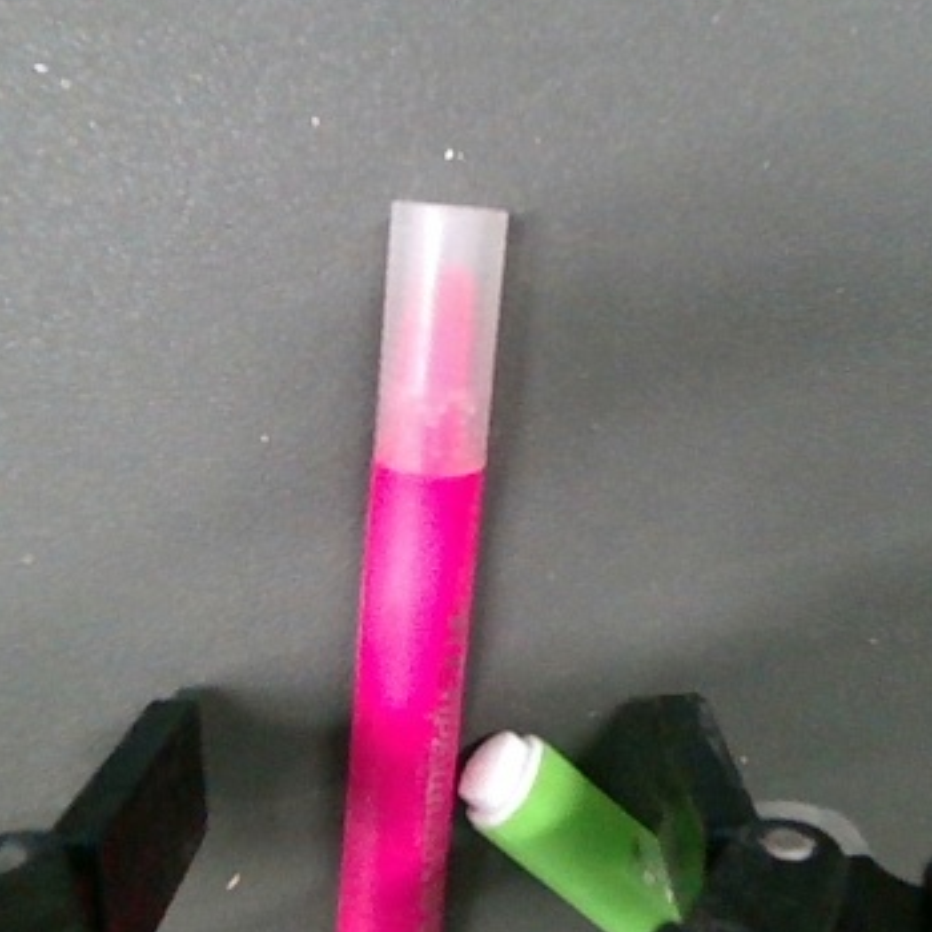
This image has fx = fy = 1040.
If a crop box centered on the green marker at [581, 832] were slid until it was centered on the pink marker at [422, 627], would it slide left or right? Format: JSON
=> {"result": "left"}
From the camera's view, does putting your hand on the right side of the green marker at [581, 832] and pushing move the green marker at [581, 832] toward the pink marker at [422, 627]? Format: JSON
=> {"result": "yes"}
